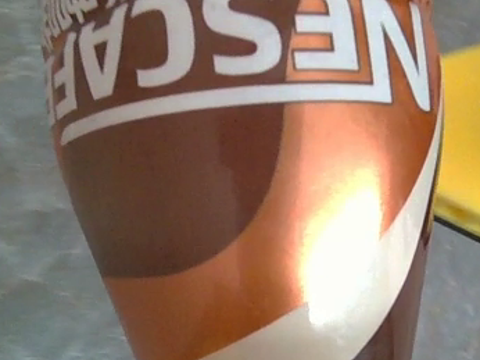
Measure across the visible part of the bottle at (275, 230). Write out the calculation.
True span ≈ 4.3 cm
Edge pixels: (83, 230), (430, 230)
Span in pixels = 430 − 83 = 347 px
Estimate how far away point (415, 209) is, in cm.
6.4
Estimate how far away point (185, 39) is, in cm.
5.7
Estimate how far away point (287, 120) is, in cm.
5.7
